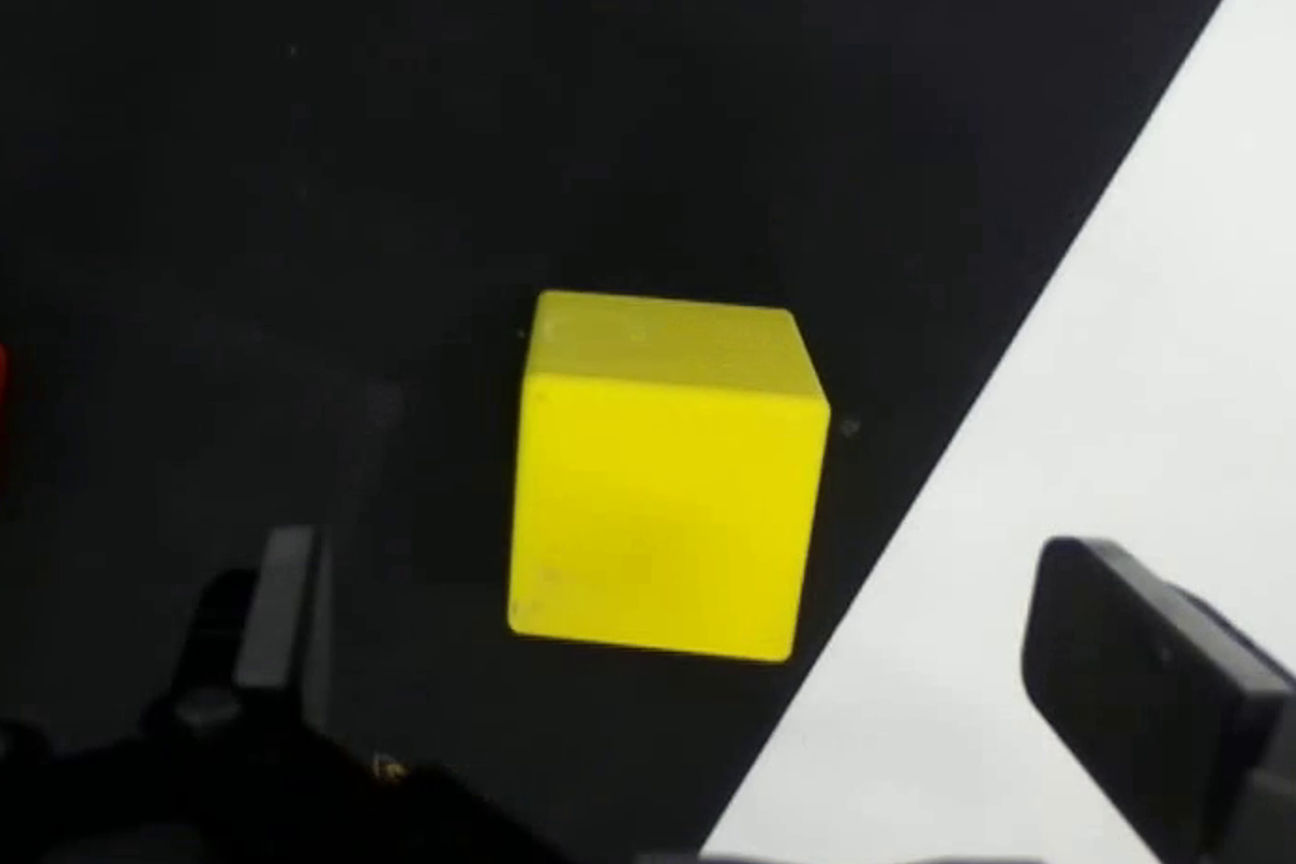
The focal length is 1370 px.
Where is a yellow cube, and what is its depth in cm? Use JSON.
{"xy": [671, 425], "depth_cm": 22.0}
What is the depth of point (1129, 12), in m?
0.246
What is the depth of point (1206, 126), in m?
0.253
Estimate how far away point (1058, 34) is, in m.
0.249
